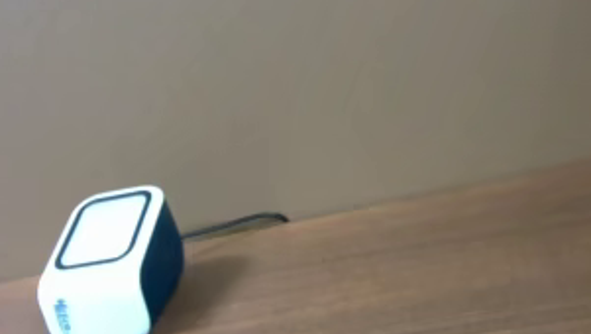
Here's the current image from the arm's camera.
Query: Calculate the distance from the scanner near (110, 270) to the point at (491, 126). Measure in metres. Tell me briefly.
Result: Around 0.356 meters.
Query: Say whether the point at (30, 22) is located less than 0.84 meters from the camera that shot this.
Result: yes
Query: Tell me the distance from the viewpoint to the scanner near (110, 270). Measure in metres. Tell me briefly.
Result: The depth is 0.507 meters.
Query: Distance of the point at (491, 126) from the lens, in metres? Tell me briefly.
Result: Close to 0.588 meters.
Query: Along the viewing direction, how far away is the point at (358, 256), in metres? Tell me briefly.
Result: 0.543 meters from the camera.
